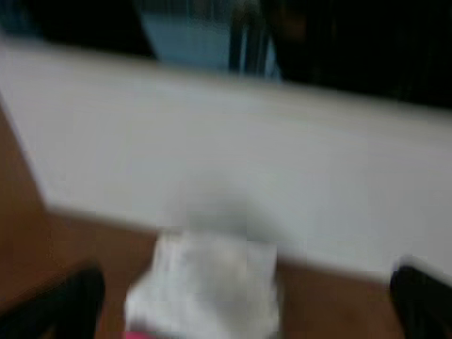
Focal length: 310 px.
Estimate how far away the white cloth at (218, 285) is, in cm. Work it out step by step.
True span: about 22.8 cm
Edges: (134, 285), (276, 285)
Span in pixels = 276 - 134 = 142 px
Distance = focal length * true span / span in pixels = 310 * 22.8 / 142 = 49.8 cm
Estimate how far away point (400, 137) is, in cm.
49.1
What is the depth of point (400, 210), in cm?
57.0
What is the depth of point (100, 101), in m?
0.566
